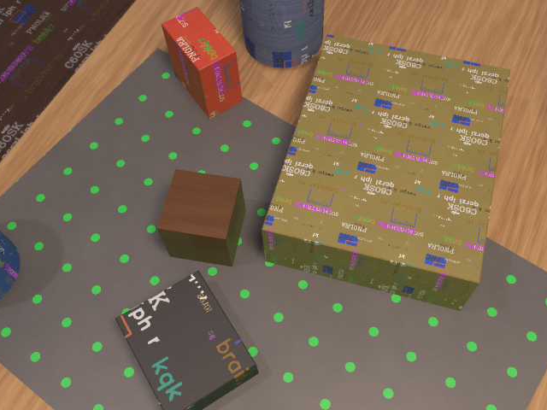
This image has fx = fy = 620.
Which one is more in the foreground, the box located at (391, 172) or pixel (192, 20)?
box located at (391, 172)
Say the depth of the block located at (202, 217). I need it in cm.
45.8
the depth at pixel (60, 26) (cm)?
164.4
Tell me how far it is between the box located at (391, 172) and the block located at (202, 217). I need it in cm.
14.4
